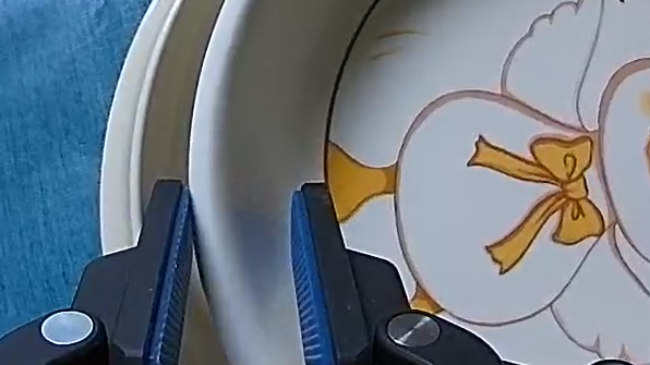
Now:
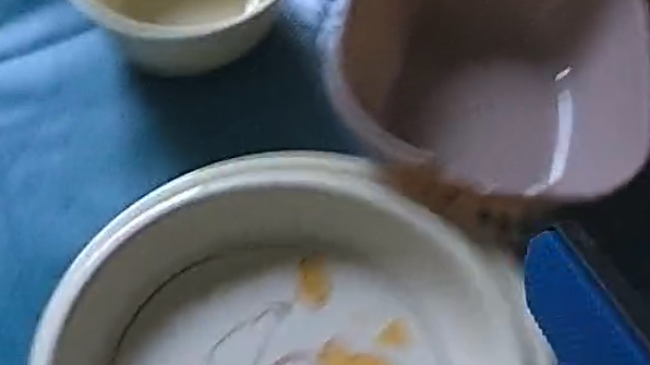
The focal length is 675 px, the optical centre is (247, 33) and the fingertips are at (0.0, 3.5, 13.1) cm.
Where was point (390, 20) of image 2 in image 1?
out of view
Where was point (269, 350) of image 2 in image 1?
[603, 54]
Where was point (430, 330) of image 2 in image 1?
out of view
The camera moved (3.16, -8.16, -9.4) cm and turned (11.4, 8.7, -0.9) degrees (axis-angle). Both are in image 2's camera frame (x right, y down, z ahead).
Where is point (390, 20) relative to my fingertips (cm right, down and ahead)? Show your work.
In image 1: out of view, so can't triangulate
Depth by eye ≈ 33.6 cm
Right of the camera = (x - centre x) * depth / focal length = (390 - 247) * 33.6 / 675 = 7.1 cm
Down from the camera = (y - centre y) * depth / focal length = (20 - 33) * 33.6 / 675 = -0.6 cm
Offset = (right, down, depth) - fingertips = (7.1, -0.6, 33.6) - (0.0, 3.5, 13.1) = (7.1, -4.1, 20.5) cm
Between the fingers? no
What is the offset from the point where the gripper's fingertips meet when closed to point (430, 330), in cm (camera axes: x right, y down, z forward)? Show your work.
In image 1: out of view, so can't triangulate
Depth by eye ≈ 23.9 cm
Right of the camera ≈ 7.1 cm
Down from the camera ≈ 11.6 cm
Offset = (right, down, depth) - fingertips = (7.1, 11.6, 23.9) - (0.0, 3.5, 13.1) = (7.1, 8.1, 10.8) cm
Between the fingers? no
